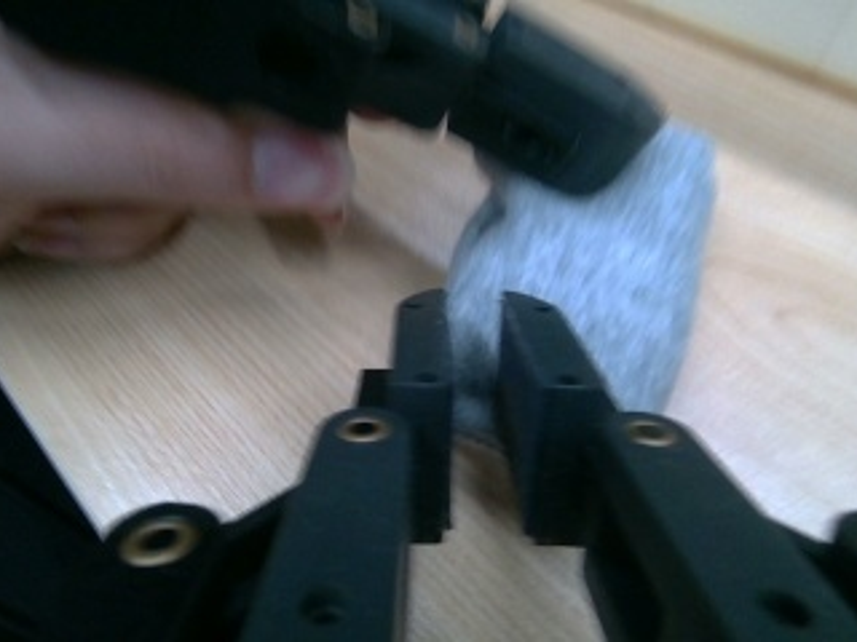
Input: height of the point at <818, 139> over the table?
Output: 0.000 meters
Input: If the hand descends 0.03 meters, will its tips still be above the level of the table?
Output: No
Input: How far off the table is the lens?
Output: 0.118 meters
